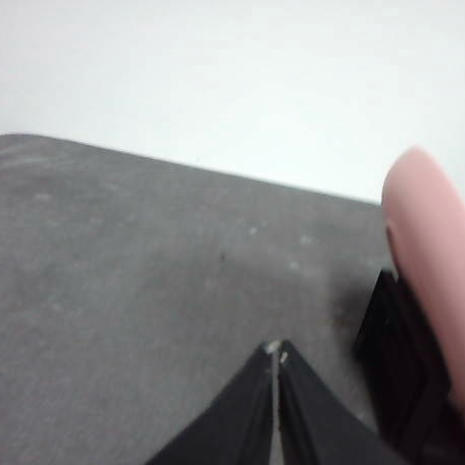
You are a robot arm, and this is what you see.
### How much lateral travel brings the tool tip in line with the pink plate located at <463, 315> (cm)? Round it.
9 right

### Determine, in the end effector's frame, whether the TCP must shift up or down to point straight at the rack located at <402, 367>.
down

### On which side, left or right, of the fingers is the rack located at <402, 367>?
right

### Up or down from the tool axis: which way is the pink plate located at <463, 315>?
down

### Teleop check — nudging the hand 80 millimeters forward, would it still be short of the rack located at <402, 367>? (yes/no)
yes

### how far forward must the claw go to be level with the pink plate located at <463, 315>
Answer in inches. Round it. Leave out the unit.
3

